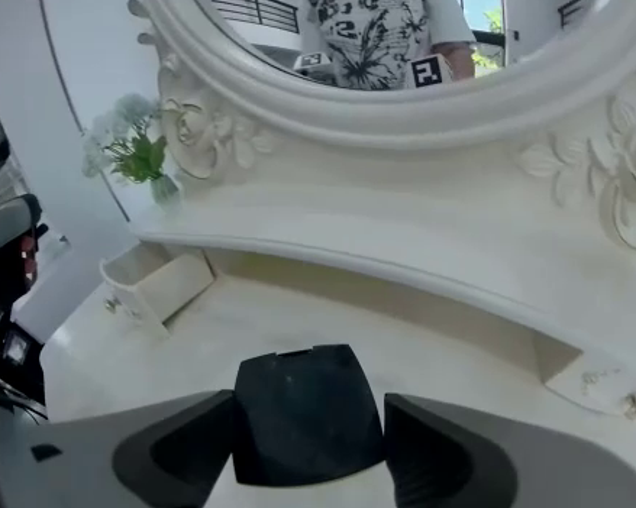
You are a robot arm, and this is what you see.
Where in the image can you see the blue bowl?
I can't find the blue bowl in this picture.
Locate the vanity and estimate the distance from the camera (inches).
(477,300), 4.5 inches
